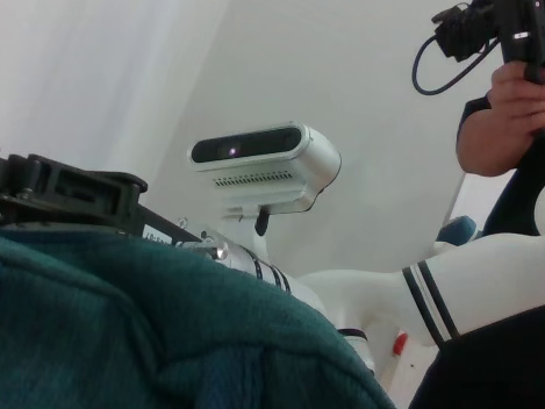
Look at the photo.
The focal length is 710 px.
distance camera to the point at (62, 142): 0.98 m
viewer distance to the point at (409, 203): 1.54 m
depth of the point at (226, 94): 1.48 m
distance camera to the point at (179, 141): 1.48 m
